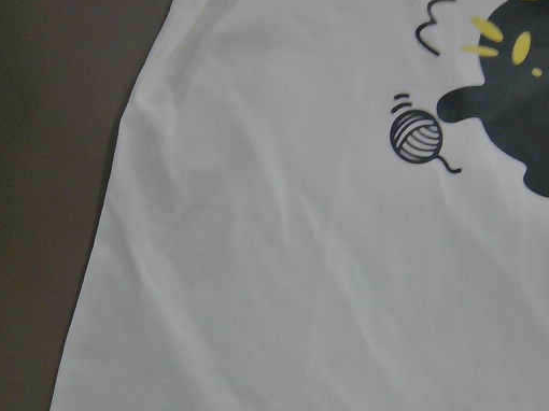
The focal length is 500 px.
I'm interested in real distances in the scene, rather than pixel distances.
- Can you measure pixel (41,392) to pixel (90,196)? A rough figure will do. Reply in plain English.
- In the real scene, pixel (41,392) and pixel (90,196) are separated by 4 inches, point to point.
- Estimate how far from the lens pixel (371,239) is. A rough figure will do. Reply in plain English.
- By my estimate, pixel (371,239) is 11 inches from the camera.
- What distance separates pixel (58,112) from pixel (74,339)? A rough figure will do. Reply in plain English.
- The distance of pixel (58,112) from pixel (74,339) is about 5 inches.
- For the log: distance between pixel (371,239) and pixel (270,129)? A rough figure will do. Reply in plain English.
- Pixel (270,129) lies at a distance from pixel (371,239) of about 3 inches.
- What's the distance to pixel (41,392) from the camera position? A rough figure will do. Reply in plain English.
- Pixel (41,392) appears at a camera distance of 10 inches.
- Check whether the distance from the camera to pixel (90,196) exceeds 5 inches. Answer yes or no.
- Yes
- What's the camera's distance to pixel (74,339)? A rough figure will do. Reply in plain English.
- In camera coordinates, pixel (74,339) has a depth of 10 inches.
